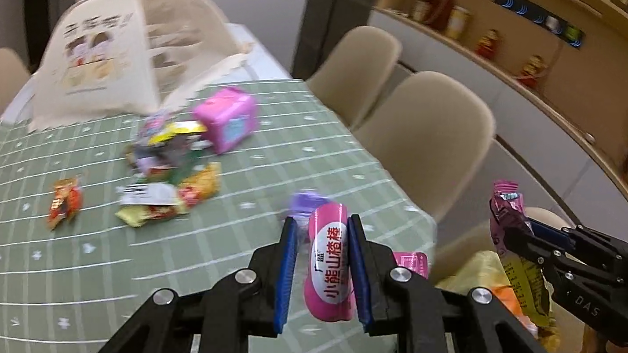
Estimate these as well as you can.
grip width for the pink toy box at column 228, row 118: 10.6 cm
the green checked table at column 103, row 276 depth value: 22.2 cm
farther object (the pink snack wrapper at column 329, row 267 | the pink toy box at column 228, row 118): The pink toy box
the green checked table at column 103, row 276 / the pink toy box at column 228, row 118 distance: 29.5 cm
